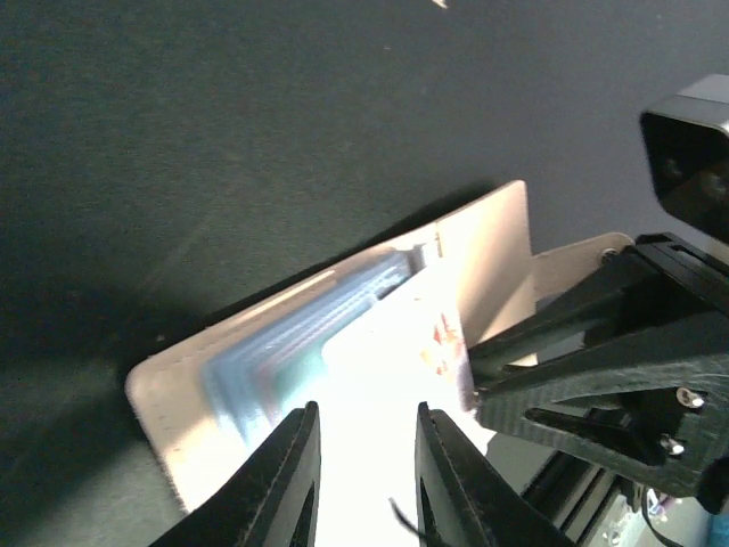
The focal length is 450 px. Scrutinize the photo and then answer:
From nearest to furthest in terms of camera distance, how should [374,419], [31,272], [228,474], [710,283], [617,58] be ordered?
[31,272] < [228,474] < [374,419] < [710,283] < [617,58]

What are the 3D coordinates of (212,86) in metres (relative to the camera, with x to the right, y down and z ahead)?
(-0.035, -0.043, 0.101)

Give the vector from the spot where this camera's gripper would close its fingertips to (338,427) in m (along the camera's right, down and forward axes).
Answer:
(-0.008, 0.008, 0.026)

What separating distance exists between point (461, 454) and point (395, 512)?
0.267 feet

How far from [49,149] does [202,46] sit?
3.9cm

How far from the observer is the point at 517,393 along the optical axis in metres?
0.15

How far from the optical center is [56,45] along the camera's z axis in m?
0.08

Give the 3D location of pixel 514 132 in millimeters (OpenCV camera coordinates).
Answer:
(63, -61, 189)

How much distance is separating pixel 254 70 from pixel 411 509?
0.14m

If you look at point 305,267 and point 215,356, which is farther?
point 305,267

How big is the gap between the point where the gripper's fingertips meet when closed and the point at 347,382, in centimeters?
2.9

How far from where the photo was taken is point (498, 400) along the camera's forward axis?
0.490 ft

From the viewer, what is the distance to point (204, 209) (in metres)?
0.10

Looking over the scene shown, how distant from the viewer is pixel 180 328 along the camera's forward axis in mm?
101

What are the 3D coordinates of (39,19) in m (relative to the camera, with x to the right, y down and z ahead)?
(-0.058, -0.046, 0.079)

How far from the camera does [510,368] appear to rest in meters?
0.16

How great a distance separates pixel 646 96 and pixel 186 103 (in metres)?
0.31

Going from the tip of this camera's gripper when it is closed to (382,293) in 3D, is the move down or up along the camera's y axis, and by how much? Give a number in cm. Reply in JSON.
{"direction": "up", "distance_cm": 2.8}

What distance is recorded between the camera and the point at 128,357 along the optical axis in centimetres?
9.5

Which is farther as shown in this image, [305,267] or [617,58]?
[617,58]

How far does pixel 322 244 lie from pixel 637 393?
0.13 m

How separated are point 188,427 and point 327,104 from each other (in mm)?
89

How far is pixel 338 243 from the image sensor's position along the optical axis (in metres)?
0.13

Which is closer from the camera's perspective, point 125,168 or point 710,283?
point 125,168

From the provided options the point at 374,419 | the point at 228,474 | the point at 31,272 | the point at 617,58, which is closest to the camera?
the point at 31,272

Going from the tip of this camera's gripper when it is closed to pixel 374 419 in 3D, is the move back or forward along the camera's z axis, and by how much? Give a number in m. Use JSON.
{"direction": "forward", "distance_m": 0.035}

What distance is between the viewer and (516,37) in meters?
0.18
